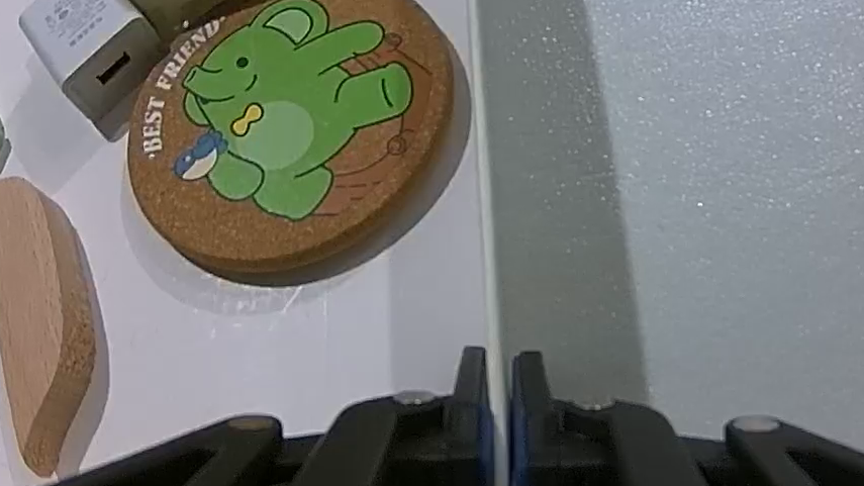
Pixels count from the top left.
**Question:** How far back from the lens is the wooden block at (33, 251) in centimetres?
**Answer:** Around 17.9 cm

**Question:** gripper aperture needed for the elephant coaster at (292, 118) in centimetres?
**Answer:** Around 9.5 cm

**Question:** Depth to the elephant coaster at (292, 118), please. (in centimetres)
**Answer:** Around 19.6 cm

